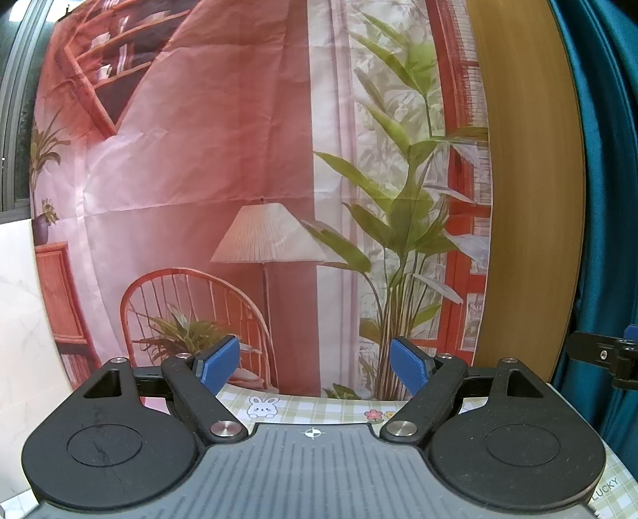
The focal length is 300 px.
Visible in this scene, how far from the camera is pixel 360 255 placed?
23.28 inches

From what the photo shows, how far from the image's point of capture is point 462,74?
0.452 m

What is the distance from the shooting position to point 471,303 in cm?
58.5

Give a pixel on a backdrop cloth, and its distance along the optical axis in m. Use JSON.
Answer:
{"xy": [199, 180], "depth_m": 0.551}

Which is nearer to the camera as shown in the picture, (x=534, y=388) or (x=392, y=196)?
(x=534, y=388)

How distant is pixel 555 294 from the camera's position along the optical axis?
53.1cm

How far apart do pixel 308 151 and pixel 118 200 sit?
0.435m

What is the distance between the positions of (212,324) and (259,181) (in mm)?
338

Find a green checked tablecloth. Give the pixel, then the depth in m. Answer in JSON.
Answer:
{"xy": [319, 409], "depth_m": 0.629}

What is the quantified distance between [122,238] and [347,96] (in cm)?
57.2

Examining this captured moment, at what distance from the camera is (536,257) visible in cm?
53.1

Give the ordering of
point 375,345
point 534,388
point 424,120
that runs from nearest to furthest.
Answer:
point 534,388, point 424,120, point 375,345

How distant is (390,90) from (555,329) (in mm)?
675

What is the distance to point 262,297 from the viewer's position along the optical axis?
2.061ft

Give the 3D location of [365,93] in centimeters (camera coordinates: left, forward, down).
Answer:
(-9.7, 49.8, -33.1)

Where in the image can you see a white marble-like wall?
(20,319)

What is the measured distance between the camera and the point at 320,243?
588 mm

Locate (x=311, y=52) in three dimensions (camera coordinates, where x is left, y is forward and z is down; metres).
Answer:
(0.006, 0.461, -0.404)

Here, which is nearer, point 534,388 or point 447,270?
point 534,388

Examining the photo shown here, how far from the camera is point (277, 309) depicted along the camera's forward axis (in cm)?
63.6
